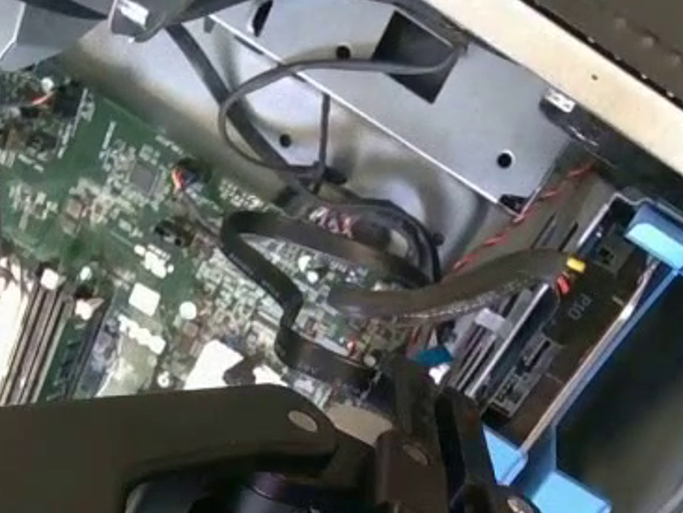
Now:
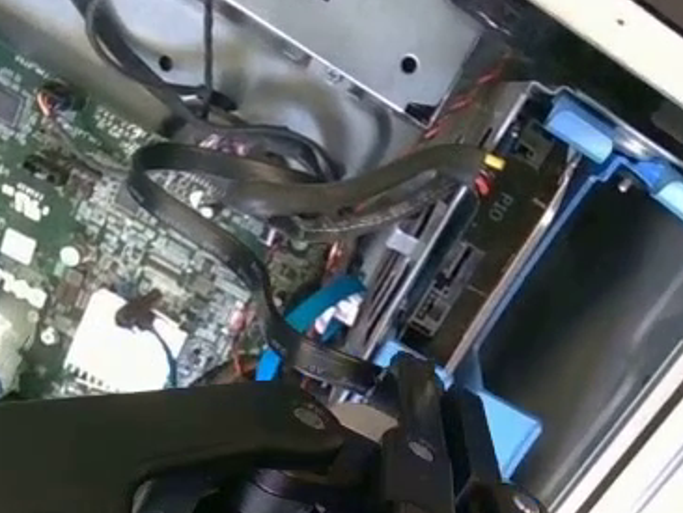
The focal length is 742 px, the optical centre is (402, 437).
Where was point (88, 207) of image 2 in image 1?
[207, 267]
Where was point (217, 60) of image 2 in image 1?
[331, 140]
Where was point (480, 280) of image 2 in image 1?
[558, 369]
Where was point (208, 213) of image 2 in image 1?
[314, 277]
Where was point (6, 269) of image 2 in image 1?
[132, 318]
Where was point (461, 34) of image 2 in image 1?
[554, 137]
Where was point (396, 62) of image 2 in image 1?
[493, 157]
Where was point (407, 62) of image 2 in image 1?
[503, 158]
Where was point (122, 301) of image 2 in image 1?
[231, 351]
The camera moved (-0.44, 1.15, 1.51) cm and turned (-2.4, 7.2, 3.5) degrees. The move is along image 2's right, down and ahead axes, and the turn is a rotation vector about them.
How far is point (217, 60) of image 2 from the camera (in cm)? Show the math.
In image 1: (331, 140)
Lens distortion: small
Corrected for the turn = (331, 140) rotated by (2.4, -7.2, -3.5) degrees = (213, 104)
Disparity in y = 104 - 60 = 44 px
Pixels from centre = 104 - 437 = -333 px
Depth = (focal length * move down - pixels from centre * move ahead) / disparity = (742 * 1.15 - (-333) * 1.51) / 44 = (853.3 - (-502.83)) / 44 = 1356.13 / 44 = 30.8 cm
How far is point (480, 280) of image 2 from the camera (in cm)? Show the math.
In image 1: (558, 369)
Lens distortion: small
Corrected for the turn = (558, 369) rotated by (2.4, -7.2, -3.5) degrees = (458, 333)
Disparity in y = 333 - 280 = 53 px
Pixels from centre = 333 - 437 = -104 px
Depth = (focal length * move down - pixels from centre * move ahead) / disparity = (742 * 1.15 - (-104) * 1.51) / 53 = (853.3 - (-157.04)) / 53 = 1010.34 / 53 = 19.1 cm
